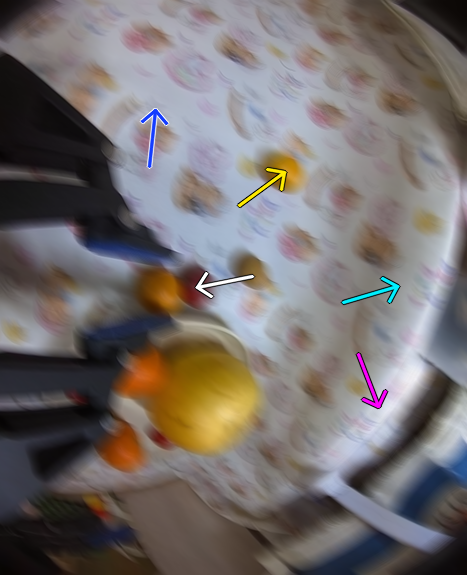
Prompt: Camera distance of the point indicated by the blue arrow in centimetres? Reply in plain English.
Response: Approximately 10.0 centimeters.

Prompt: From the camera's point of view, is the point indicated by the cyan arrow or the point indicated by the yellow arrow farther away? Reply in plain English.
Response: Farther: the point indicated by the yellow arrow

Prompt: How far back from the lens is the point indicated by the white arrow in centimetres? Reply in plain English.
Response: Depth: 14.3 centimeters.

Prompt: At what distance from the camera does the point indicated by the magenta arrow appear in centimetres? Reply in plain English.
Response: The point indicated by the magenta arrow sits about 12.5 centimeters away.

